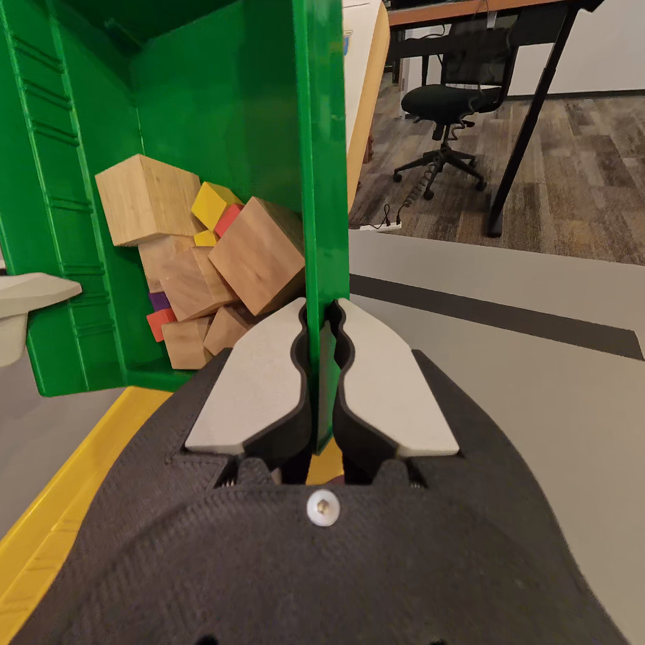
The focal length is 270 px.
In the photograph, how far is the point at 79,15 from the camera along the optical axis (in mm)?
186

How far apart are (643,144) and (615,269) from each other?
301.1 cm

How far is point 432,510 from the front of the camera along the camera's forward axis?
0.162ft

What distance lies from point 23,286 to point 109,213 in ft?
0.223

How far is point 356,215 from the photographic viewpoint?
76.53 inches

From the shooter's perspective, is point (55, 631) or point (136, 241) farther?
point (136, 241)

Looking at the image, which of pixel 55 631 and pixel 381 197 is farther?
pixel 381 197

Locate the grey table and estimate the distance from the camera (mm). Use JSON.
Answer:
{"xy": [523, 401], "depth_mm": 303}

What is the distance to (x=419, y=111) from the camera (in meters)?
1.758

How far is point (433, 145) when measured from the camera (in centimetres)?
263.3

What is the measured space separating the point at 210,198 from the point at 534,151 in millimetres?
3123

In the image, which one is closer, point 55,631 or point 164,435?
point 55,631

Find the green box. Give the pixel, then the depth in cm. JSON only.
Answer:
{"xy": [216, 104], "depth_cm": 19.2}

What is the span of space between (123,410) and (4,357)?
98 mm

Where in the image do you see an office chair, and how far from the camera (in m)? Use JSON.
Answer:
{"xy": [450, 104], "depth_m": 1.636}

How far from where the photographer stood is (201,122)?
19.9 centimetres

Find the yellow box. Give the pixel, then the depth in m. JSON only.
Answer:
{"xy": [62, 471], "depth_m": 0.211}

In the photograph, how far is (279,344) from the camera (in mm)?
95

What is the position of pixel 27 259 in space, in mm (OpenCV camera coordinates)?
(-191, -40, 175)

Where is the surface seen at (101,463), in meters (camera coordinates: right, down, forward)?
(-0.192, 0.122, 0.235)

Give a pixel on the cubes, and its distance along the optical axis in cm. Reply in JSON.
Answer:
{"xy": [209, 272], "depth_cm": 17.5}

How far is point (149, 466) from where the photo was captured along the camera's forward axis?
0.059m
